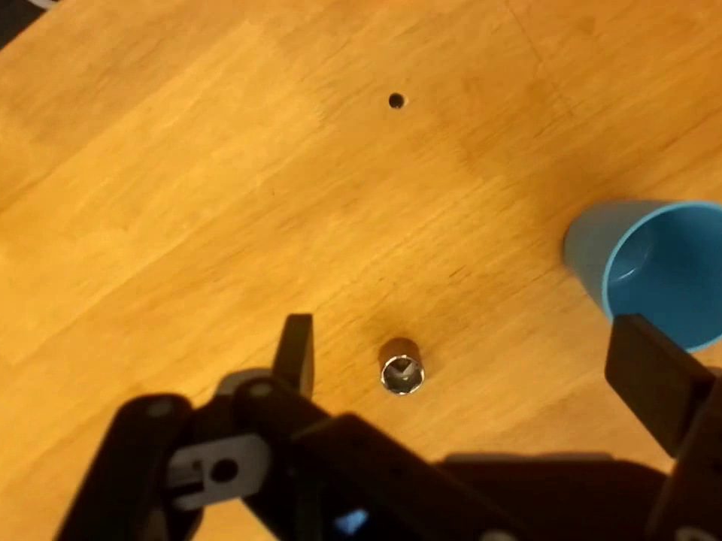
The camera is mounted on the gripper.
What's the depth of the surface at (593,72) in this frame in centimeters? 31.6
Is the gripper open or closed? The gripper is open, with its fingers spread apart.
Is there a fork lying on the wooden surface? No, there is no fork in view on the wooden surface.
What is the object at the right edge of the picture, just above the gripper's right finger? A blue cup
